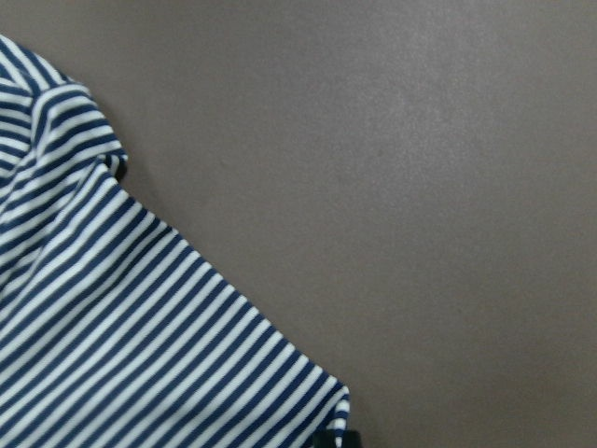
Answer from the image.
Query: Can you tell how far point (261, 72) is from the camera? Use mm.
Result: 196 mm.
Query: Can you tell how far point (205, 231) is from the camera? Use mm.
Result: 186 mm.
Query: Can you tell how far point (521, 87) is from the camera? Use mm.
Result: 193 mm.
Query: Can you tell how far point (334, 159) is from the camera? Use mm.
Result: 189 mm.
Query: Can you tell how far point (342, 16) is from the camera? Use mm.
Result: 200 mm.
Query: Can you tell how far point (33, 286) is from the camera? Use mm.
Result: 166 mm.
